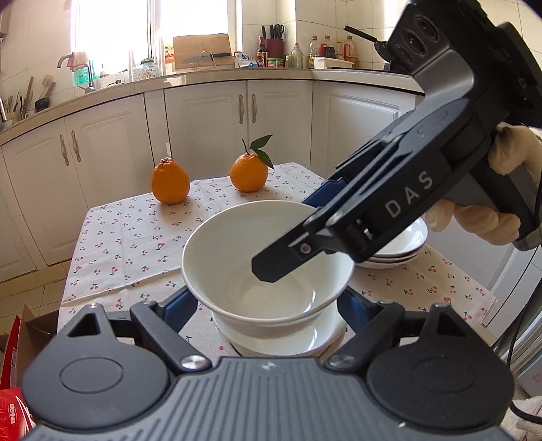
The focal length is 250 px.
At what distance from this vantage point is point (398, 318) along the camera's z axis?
8.2cm

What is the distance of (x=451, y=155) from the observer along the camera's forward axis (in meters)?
0.071

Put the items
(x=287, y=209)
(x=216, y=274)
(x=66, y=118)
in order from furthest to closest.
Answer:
(x=66, y=118) > (x=287, y=209) > (x=216, y=274)

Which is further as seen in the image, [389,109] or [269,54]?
[269,54]

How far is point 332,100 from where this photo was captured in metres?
1.110

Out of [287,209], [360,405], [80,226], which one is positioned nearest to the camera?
[360,405]

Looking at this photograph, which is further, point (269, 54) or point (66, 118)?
point (269, 54)

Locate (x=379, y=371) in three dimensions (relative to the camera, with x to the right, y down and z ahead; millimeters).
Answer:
(28, 36, 52)

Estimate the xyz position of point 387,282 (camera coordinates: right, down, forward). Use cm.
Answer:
(16.2, 7.4, 31.1)

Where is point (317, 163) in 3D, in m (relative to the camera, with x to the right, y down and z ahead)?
(0.282, -0.372, 1.399)

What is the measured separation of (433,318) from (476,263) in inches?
35.93

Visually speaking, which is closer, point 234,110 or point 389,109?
point 389,109

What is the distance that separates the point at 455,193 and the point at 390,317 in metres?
0.081

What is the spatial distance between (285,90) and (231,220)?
1.187 m

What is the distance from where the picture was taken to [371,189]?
8.3 centimetres

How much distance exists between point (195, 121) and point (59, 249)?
3.135 feet

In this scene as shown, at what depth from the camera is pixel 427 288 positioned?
0.963 ft

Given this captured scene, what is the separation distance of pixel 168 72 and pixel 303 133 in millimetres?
890

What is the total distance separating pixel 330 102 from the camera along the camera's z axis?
1124 mm

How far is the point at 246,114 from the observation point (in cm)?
113.3

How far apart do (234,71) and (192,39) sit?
0.592m

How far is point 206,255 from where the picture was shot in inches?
6.52

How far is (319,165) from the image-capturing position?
4.552 feet
